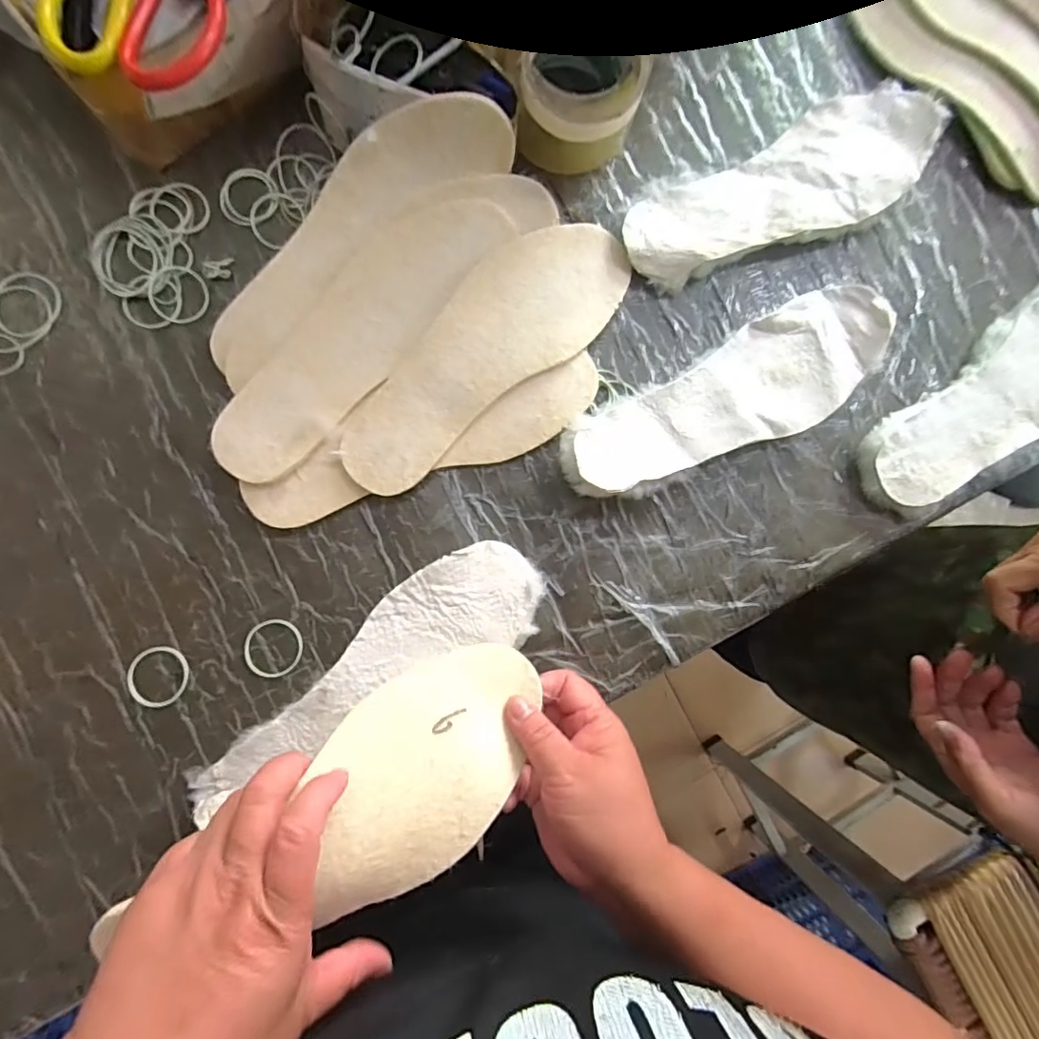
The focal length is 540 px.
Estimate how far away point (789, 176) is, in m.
0.425
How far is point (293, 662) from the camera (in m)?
0.399
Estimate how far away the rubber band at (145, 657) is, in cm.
39.2
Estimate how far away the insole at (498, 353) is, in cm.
41.0
